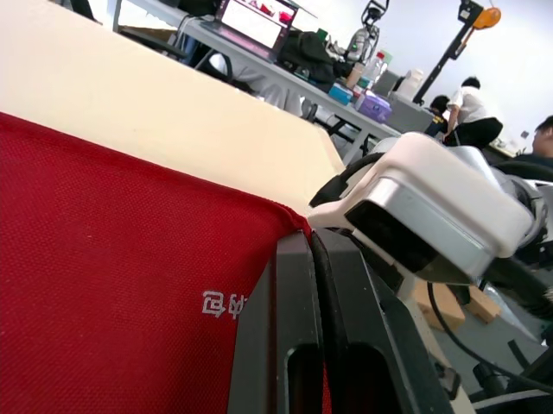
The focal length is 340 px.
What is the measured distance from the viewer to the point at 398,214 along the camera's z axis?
0.313 feet

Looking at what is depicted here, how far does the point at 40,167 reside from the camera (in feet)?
0.332

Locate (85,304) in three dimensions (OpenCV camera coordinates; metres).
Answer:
(-0.047, 0.024, 0.083)

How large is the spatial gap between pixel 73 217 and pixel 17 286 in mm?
23

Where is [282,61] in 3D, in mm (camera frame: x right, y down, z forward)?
(15, -530, 1229)

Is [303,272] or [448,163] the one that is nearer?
[303,272]

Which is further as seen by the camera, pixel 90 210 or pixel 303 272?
pixel 90 210

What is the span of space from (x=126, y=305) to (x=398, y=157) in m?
0.084

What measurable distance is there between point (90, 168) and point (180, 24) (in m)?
1.187

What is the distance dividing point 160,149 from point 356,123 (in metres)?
0.995

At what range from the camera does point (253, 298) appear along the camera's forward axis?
6.7 cm

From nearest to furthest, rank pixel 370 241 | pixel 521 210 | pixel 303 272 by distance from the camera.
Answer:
pixel 303 272
pixel 521 210
pixel 370 241

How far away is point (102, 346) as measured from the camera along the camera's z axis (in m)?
0.080

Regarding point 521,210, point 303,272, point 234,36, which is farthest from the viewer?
point 234,36

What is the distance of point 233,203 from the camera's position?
0.388 feet

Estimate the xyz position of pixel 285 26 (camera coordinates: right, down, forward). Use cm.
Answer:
(2.8, -66.3, 123.5)

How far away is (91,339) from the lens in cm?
7.9

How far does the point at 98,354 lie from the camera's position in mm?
78

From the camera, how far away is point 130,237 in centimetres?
9.9

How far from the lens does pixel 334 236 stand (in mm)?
96

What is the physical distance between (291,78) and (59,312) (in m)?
1.159

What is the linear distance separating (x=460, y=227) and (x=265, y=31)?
1.328 metres

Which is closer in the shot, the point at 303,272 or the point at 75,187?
the point at 303,272
